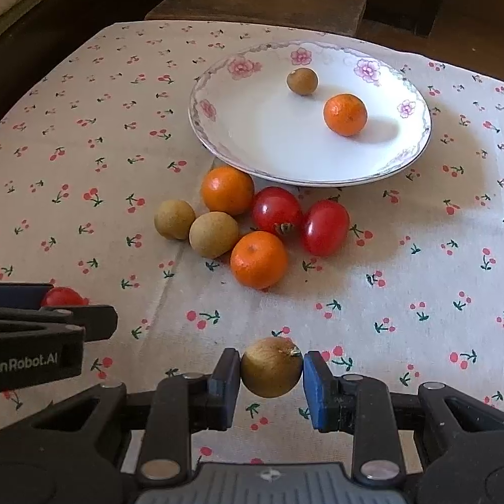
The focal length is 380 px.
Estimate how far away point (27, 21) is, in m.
0.301
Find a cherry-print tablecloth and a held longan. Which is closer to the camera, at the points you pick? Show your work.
Cherry-print tablecloth: pixel (492, 275), depth ≈ 22.5 cm
Held longan: pixel (271, 366), depth ≈ 13.8 cm
Depths: 13.8 < 22.5
Answer: held longan
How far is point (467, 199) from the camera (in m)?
0.254
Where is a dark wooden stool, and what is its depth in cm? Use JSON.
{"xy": [261, 4], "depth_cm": 39.6}
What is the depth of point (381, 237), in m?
0.240
